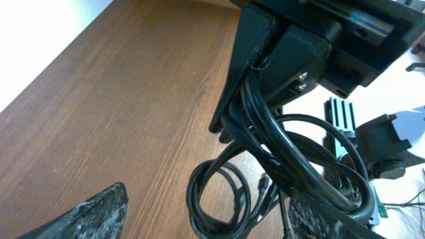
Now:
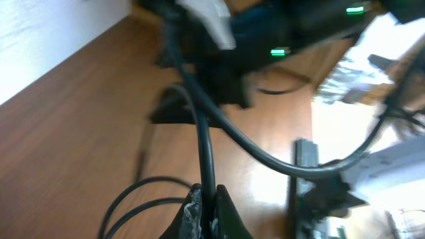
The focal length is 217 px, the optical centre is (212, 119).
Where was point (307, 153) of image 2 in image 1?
[341, 114]
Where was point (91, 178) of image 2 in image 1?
[116, 161]
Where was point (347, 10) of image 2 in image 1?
moved
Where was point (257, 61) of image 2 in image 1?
moved
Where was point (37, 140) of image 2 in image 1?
[56, 128]
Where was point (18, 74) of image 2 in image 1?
[26, 63]
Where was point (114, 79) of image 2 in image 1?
[123, 57]
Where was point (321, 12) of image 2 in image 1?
moved
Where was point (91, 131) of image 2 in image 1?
[108, 113]
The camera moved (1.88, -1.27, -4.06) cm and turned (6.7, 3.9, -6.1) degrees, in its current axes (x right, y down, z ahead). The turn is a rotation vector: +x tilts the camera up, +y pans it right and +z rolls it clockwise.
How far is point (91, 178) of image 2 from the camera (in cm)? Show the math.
In image 1: (116, 161)
Lens distortion: small
Without the rotation = (116, 161) rotated by (-6.7, -3.9, 6.1) degrees = (89, 178)
Shift in x = 89 − 91 = -2 px, too small to triangulate
Depth ≈ 45.4 cm
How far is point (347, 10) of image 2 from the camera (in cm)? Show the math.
In image 1: it moved, so can't triangulate
Depth ≈ 15.6 cm
